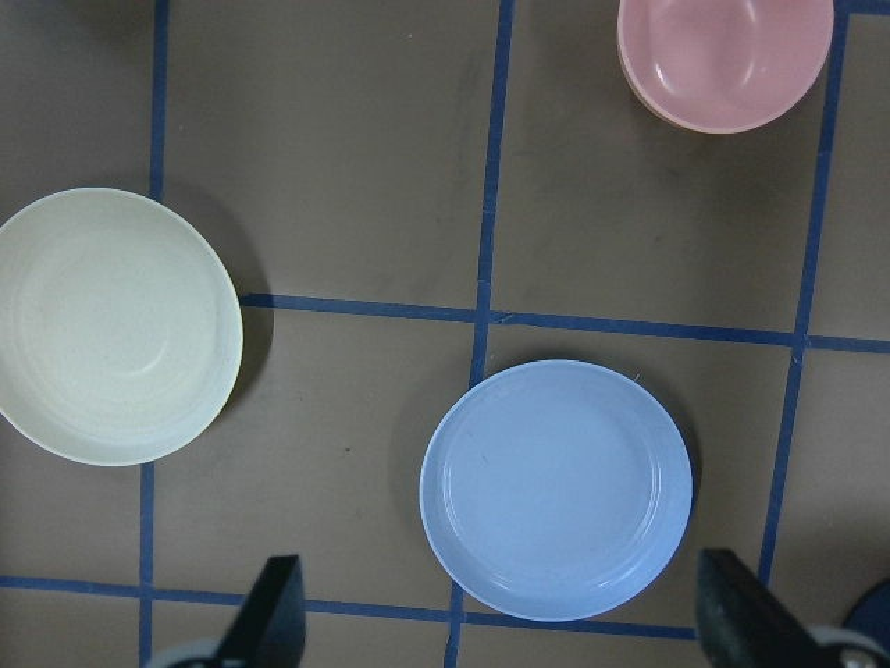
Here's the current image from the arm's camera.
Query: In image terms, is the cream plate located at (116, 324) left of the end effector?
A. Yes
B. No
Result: A
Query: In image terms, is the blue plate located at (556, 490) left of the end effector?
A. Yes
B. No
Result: B
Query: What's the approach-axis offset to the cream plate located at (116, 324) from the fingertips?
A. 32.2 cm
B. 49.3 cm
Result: A
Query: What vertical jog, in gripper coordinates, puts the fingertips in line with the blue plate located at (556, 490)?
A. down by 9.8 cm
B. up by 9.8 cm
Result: A
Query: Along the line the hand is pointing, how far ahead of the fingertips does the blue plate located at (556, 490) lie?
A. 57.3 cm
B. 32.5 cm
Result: B
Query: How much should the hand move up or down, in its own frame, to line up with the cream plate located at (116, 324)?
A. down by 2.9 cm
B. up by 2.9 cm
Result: B
